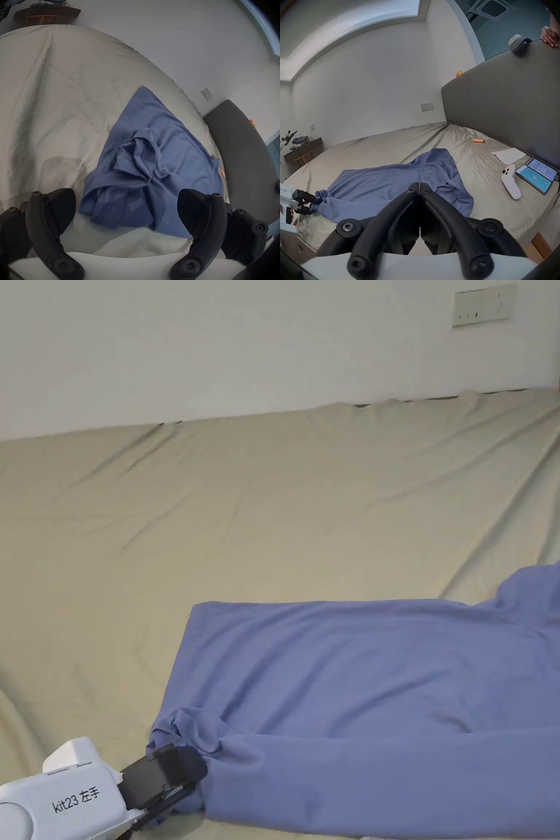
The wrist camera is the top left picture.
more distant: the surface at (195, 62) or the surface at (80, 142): the surface at (195, 62)
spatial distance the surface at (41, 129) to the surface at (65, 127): 3.1 cm
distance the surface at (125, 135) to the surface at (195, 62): 132.7 cm
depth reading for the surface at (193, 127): 50.1 cm
